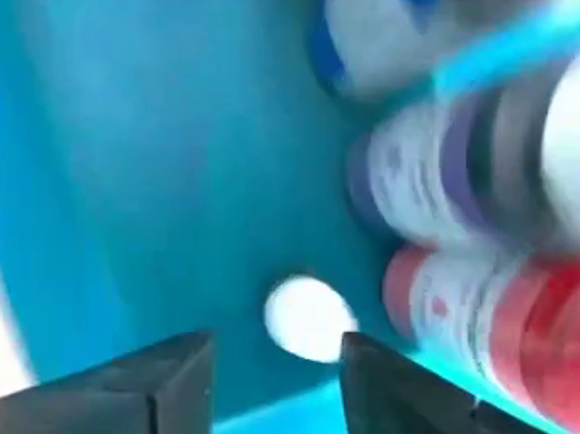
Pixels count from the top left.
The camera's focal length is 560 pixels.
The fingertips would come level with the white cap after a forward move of 2.8 centimetres.
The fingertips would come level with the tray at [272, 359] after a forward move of 3.9 centimetres.
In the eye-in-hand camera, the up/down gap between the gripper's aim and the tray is 2.4 centimetres down.
